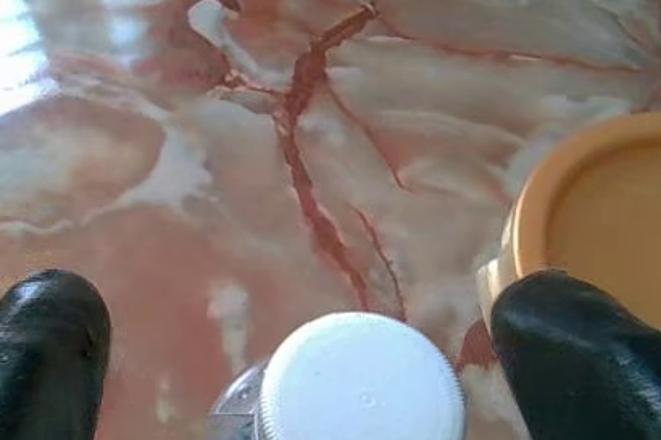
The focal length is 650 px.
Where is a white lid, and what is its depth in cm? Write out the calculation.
Pixel: (360, 413)
Endpoints: (258, 419), (463, 419)
Size in pixels = 463 − 258 = 205 px
True size ≈ 2.7 cm
Distance = focal length × true size ÷ size in pixels = 650 × 2.7 ÷ 205 = 8.6 cm
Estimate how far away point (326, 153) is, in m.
0.282
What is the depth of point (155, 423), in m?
0.221
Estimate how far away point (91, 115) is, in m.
0.292
